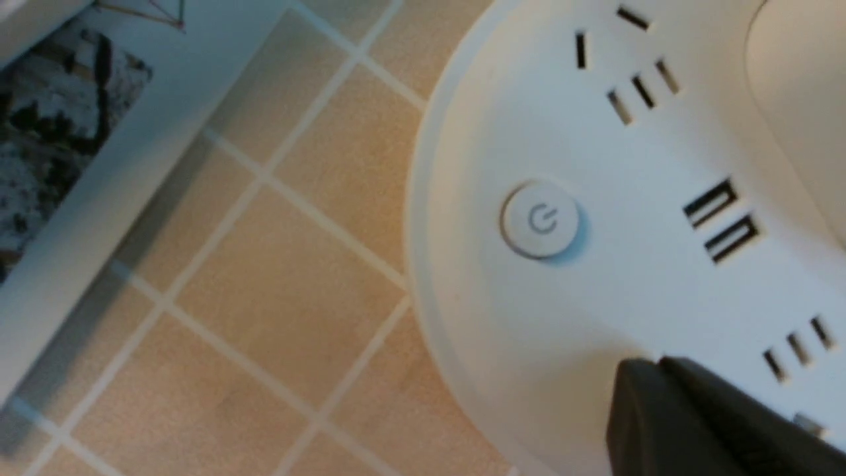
width of the power button near (538, 210) (cm):
1.5
